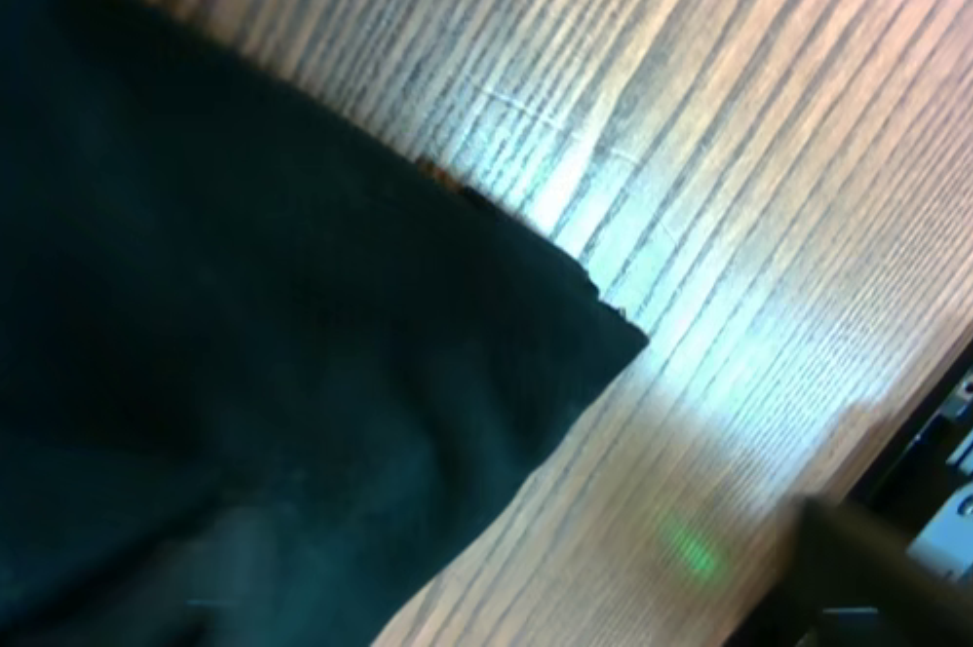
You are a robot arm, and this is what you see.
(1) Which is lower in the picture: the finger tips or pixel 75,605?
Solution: pixel 75,605
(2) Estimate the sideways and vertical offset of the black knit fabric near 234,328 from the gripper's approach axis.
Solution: 4.8 cm to the left / 2.2 cm up
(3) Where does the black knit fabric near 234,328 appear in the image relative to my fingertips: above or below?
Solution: above
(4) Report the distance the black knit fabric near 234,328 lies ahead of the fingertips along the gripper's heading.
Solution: 2.1 cm
